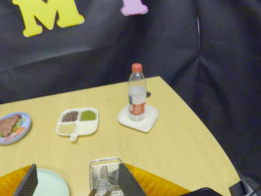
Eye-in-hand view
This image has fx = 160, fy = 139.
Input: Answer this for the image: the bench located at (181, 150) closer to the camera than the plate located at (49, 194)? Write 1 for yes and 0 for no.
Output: 0
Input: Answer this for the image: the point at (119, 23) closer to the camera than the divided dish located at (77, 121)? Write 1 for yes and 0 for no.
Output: 0
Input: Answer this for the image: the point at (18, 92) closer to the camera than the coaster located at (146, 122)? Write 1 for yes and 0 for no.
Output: 0
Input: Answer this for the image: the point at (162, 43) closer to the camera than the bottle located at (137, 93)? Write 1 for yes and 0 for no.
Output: 0
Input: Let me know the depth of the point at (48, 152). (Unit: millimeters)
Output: The range from the camera to the point at (48, 152) is 445 mm.
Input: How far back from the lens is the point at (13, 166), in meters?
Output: The estimated depth of the point at (13, 166) from the camera is 0.373 m.
